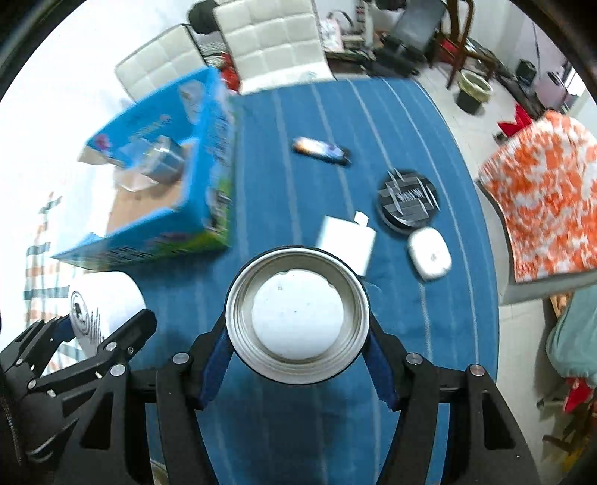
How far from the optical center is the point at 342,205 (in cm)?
26.2

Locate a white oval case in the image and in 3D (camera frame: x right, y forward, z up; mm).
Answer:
[429,252], at (141, 215, 0)

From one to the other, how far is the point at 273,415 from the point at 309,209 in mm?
247

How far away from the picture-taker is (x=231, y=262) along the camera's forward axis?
265 millimetres

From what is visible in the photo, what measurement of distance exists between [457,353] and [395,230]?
6.46 inches

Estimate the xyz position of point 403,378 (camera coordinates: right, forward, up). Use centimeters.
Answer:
(3.8, 6.6, -4.4)

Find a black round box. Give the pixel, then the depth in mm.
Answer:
(409,202), 225 mm

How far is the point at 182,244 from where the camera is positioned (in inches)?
9.03

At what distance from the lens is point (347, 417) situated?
0.665ft

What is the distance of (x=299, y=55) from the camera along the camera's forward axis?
0.70 m

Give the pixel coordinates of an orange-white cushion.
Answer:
(541,202)

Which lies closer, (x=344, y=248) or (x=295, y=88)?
(x=344, y=248)

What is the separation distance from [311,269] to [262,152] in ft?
0.83

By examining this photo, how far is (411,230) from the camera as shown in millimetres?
225

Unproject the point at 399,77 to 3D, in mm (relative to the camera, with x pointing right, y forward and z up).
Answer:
(655, 1031, 1113)

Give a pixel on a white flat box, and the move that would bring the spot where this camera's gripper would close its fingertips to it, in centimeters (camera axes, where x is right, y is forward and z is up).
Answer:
[347,239], offset (5.0, 9.6, 5.0)

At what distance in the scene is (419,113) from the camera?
10.82 inches

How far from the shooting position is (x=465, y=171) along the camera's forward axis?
243mm

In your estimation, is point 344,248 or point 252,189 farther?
point 252,189

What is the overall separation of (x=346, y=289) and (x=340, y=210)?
17.8 cm

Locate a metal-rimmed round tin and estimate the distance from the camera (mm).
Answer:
(297, 315), 95 mm
